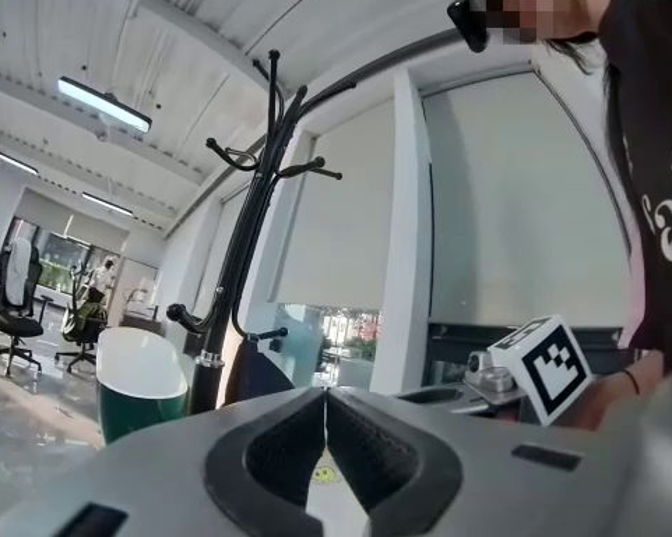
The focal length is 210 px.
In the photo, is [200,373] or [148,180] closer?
[200,373]

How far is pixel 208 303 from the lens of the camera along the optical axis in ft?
6.708

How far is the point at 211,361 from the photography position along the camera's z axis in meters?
0.308

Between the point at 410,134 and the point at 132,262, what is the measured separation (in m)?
5.174

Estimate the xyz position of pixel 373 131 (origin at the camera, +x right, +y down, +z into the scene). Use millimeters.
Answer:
(248, -876, 1224)

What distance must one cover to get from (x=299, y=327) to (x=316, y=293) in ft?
1.942

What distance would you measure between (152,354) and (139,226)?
152.56 inches

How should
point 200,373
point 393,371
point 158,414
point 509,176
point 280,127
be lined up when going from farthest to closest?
point 158,414 > point 509,176 > point 393,371 > point 280,127 > point 200,373

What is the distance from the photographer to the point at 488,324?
611 millimetres

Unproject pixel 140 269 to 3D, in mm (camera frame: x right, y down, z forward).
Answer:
(-4079, -26, 3406)

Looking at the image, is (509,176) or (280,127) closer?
(280,127)

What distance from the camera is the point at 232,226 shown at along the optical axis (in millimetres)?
2250

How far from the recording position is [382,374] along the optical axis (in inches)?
21.79

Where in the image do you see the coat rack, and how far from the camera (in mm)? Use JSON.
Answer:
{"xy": [243, 246], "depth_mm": 370}

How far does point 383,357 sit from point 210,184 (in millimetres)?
3090

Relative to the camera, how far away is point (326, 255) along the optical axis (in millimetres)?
1081

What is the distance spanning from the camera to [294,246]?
4.154ft

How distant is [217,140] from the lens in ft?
6.830
